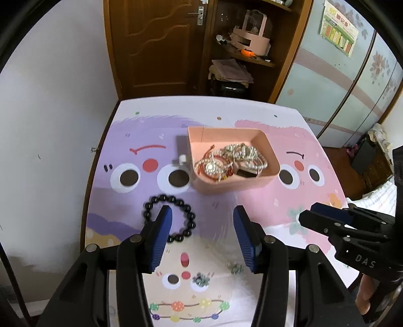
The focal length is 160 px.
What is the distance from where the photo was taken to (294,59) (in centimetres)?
61.2

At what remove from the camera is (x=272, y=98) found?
865 mm

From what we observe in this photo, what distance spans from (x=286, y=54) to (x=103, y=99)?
138.9cm

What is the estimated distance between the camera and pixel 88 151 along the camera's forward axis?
89.6 cm

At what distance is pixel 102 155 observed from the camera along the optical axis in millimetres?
307

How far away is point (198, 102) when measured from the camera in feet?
1.437

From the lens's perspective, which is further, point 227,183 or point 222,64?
point 222,64

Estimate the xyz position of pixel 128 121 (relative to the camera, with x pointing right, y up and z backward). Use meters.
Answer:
(-0.195, 0.134, -0.371)

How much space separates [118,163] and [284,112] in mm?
554

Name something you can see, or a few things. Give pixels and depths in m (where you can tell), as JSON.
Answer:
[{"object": "black bead bracelet", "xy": [176, 200]}, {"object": "pink tray", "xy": [234, 186], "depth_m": 0.276}, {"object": "cartoon-printed table", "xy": [266, 201], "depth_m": 0.291}]

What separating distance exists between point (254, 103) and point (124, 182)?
460 mm

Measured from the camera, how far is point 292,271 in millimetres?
214

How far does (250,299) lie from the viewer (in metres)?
0.187

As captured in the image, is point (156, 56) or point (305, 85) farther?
point (156, 56)

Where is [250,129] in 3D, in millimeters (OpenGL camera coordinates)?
(113, 93, -332)

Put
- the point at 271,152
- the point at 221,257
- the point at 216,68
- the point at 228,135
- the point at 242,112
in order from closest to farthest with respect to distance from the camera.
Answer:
the point at 221,257 → the point at 271,152 → the point at 228,135 → the point at 242,112 → the point at 216,68

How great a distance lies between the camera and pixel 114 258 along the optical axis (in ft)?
0.211

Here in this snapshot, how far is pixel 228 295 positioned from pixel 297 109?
125.0cm
